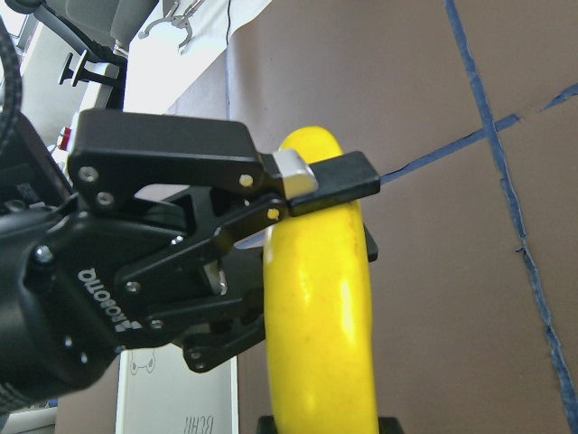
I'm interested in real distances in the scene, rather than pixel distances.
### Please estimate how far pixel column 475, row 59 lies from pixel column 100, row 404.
About 92.9 centimeters apart.

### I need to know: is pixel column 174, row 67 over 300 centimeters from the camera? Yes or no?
No

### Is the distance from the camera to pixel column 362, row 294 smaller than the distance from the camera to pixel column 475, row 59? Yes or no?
Yes

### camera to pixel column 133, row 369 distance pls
Pixel column 133, row 369 sits about 80.0 centimeters away.

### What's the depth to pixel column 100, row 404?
Looks like 87.9 centimeters.

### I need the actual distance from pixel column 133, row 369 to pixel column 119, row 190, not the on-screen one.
About 76.3 centimeters apart.

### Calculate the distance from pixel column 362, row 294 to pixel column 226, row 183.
My estimate is 6.1 centimeters.

